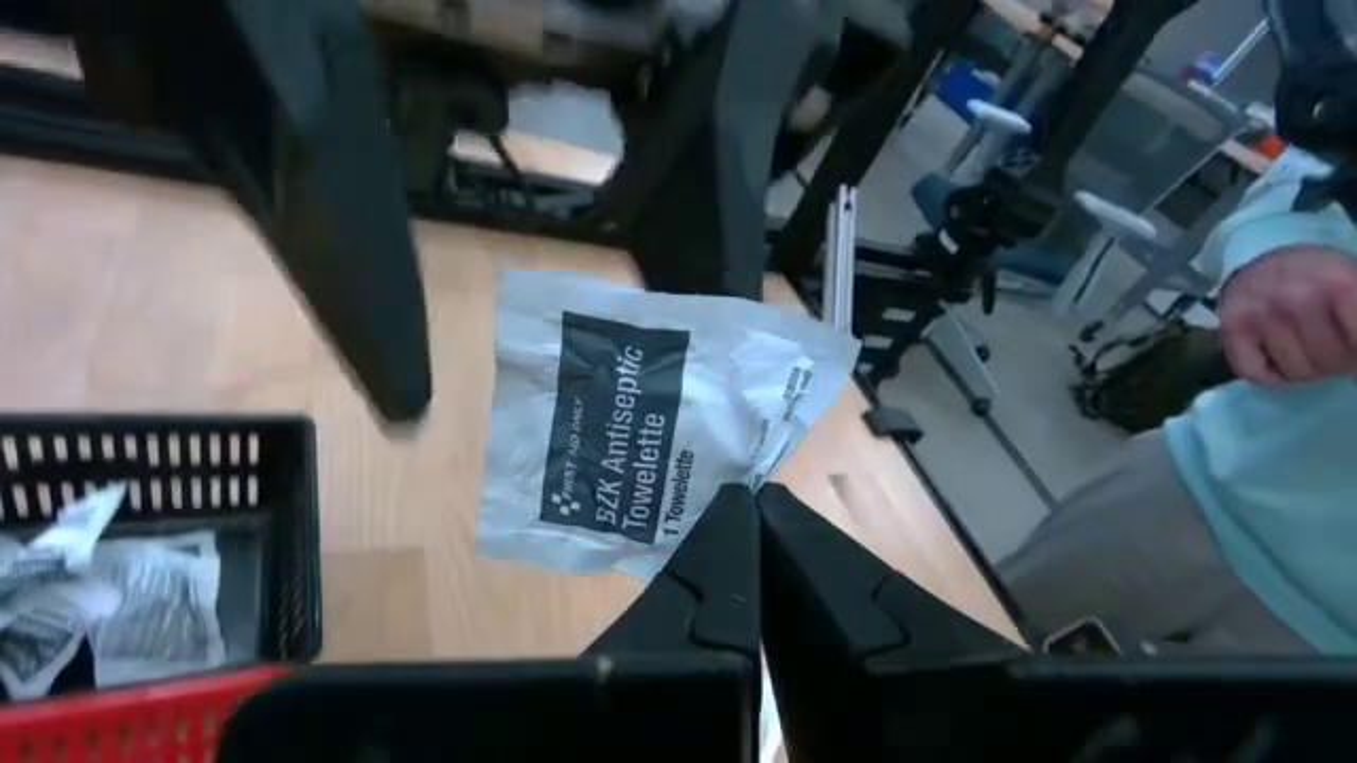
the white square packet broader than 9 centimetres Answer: nope
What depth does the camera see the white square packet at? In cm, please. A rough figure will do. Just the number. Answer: 11
